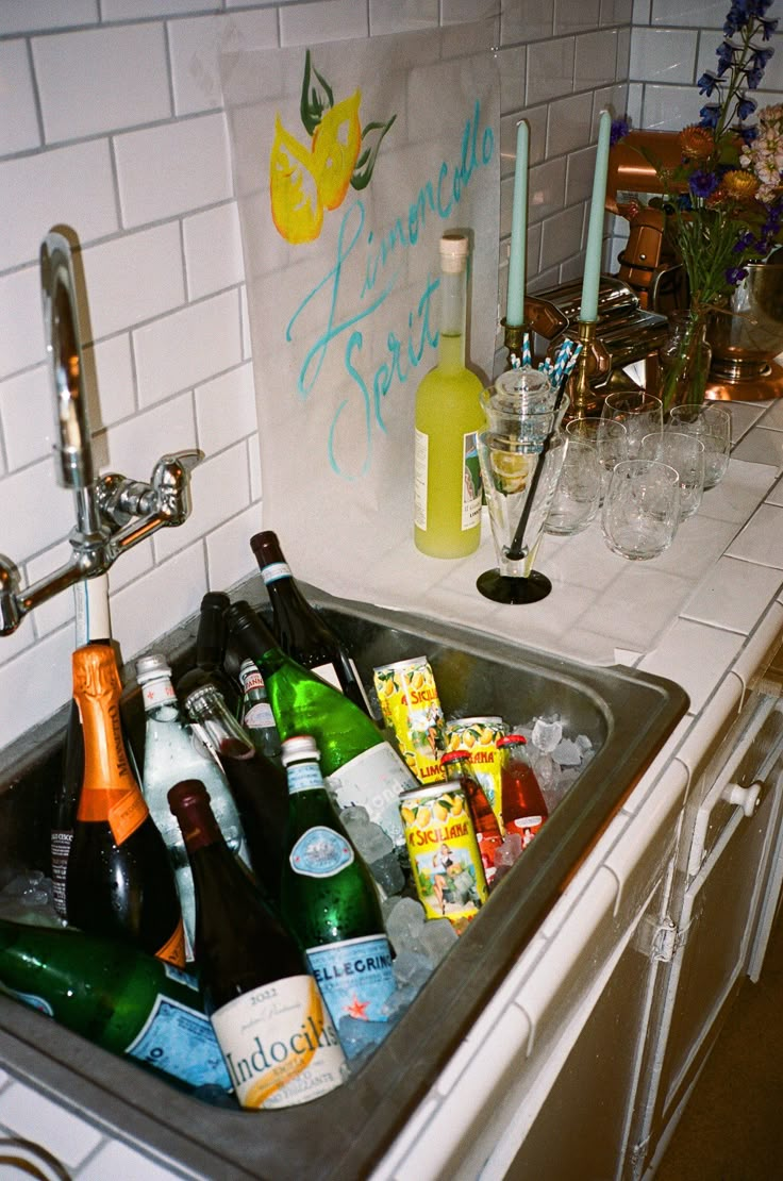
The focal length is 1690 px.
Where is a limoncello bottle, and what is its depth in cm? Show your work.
Position in the image: (449, 428)
Opposite edges: (447, 555), (453, 234)
Size in the image = √((453 - 447)² + (555 - 234)²) = 321 px
Real size ≈ 32.1 cm
Distance from the camera = focal length · real size / size in the image = 1690 · 32.1 / 321 = 169.0 cm
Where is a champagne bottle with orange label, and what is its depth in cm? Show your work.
Position in the image: (116, 828)
Opposite edges: (85, 646), (137, 946)
Size in the image = √((137 - 85)² + (946 - 646)²) = 304 px
Real size ≈ 24.6 cm
Distance from the camera = focal length · real size / size in the image = 1690 · 24.6 / 304 = 136.8 cm
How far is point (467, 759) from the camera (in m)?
1.490
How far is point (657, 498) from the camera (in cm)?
178.2
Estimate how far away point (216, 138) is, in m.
1.453
